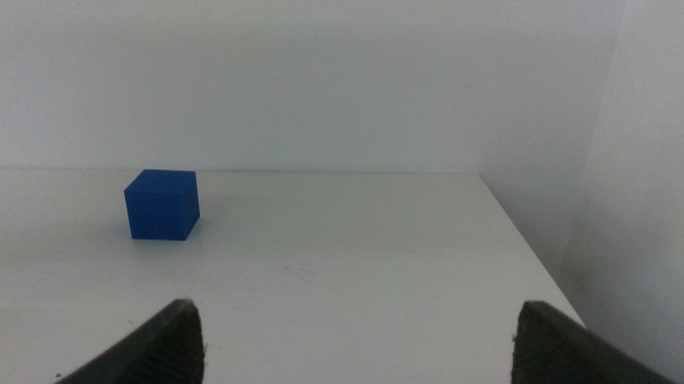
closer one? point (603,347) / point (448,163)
point (603,347)
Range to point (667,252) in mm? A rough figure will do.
about 524 millimeters
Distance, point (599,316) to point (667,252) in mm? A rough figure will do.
about 150 millimeters
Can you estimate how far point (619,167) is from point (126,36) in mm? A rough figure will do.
about 579 millimeters
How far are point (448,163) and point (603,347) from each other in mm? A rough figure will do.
about 585 millimeters
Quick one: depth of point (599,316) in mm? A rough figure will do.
about 641 millimeters
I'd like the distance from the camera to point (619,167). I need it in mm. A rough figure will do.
about 604 millimeters
